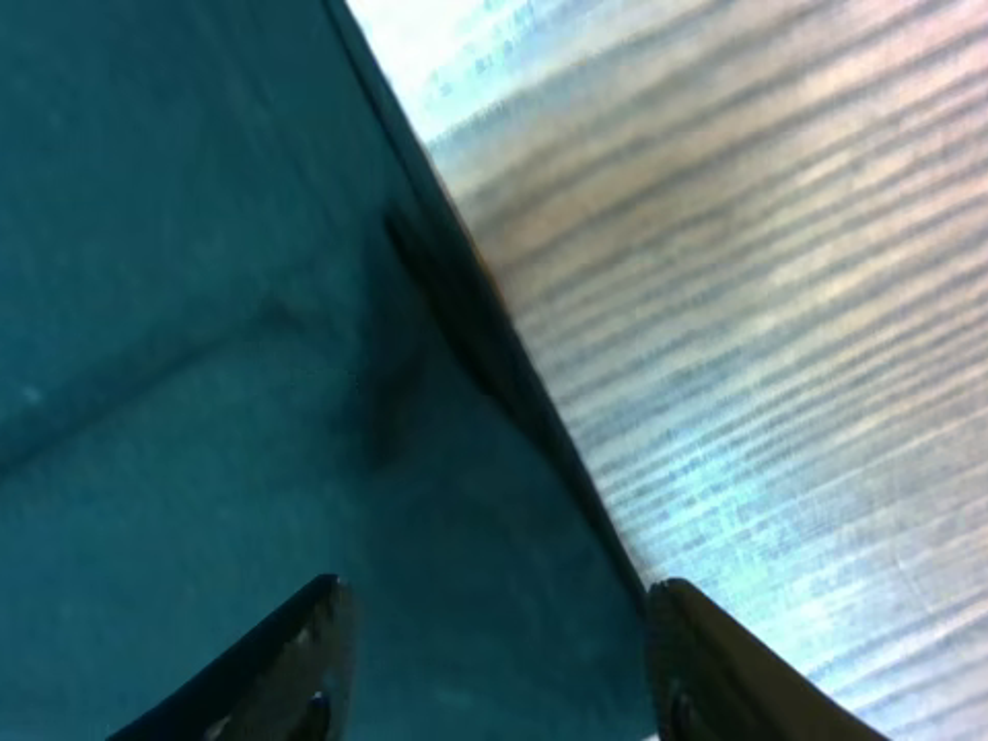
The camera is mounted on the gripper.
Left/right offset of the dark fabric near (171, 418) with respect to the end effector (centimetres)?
7.4 centimetres left
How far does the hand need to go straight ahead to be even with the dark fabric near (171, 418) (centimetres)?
6.0 centimetres
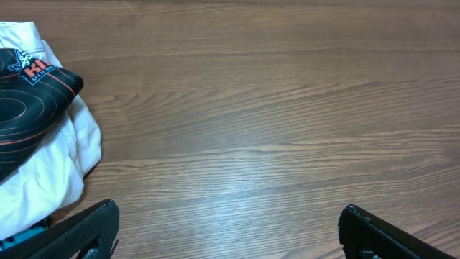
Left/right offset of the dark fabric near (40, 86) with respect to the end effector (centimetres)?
22.6 centimetres left
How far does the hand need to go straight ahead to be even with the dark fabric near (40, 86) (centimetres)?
19.9 centimetres
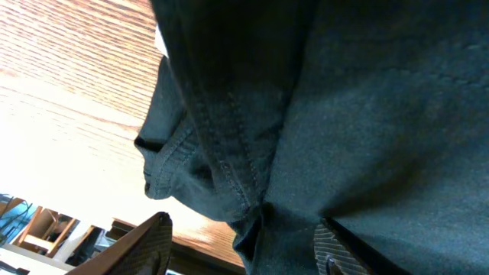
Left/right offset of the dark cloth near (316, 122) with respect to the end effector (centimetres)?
2.6 centimetres right
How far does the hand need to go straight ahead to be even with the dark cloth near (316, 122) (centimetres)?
1.0 centimetres
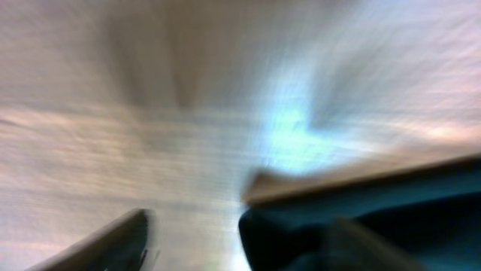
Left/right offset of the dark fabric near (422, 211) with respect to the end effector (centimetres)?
9.2 centimetres right
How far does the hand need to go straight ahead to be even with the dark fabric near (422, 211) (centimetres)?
2.3 centimetres
